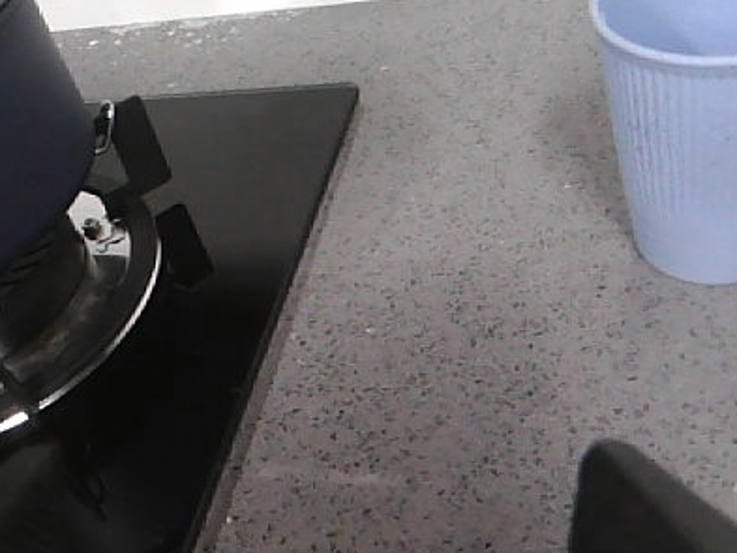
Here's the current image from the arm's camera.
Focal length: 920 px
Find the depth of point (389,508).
0.315 m.
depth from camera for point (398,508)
Approximately 0.314 m.
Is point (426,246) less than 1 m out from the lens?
yep
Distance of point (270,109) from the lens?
The depth is 0.500 m.
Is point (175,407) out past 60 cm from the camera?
nope
